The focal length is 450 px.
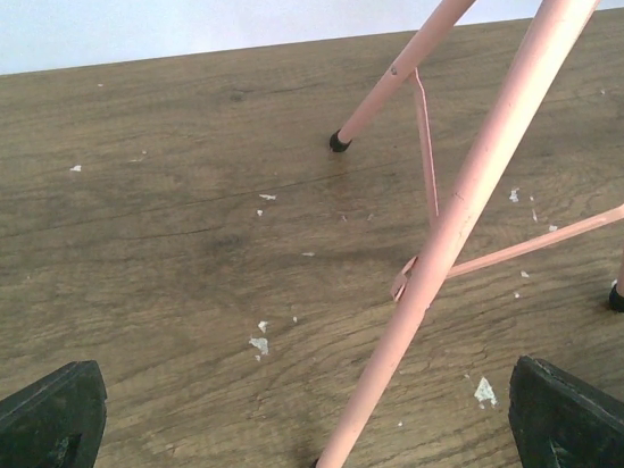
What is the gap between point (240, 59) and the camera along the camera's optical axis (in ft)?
1.727

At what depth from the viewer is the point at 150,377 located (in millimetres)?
311

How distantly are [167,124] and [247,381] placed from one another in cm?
27.9

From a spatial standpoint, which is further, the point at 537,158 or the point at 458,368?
the point at 537,158

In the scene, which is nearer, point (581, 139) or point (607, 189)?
point (607, 189)

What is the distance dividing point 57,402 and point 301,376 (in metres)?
0.253

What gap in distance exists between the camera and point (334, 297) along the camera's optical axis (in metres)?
0.355

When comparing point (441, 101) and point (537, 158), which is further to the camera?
point (441, 101)

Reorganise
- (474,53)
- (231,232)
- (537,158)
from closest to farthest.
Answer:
(231,232)
(537,158)
(474,53)

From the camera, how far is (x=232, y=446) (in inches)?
11.38

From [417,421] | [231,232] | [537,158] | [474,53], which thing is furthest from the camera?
[474,53]

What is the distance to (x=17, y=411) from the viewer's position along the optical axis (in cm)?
6.8

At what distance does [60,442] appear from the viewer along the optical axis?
0.080 metres

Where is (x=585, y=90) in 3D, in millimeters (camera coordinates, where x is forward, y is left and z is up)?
(527, -327, 172)

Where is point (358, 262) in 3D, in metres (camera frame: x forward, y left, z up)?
(0.374, -0.039, -0.024)

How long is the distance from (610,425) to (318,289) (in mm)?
295

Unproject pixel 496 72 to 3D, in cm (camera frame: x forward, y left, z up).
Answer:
(53.9, -22.5, 19.8)

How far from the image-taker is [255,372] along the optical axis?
0.317 meters

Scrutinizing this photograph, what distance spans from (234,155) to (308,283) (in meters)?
0.158

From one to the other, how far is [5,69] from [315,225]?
402 mm

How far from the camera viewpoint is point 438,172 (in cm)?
43.8

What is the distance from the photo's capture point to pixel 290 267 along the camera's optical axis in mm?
367

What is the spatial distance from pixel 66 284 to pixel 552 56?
1.160 feet
